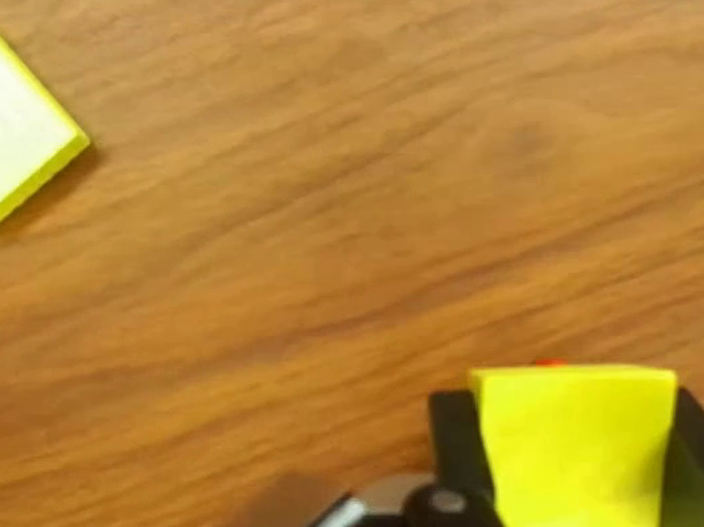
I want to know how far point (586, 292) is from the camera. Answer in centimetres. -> 21.6 centimetres
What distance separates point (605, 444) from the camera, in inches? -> 6.1 inches
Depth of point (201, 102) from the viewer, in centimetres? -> 21.3 centimetres
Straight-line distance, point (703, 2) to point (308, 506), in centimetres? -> 15.1 centimetres
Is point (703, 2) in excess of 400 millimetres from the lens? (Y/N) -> N
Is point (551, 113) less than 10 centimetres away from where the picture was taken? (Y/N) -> N
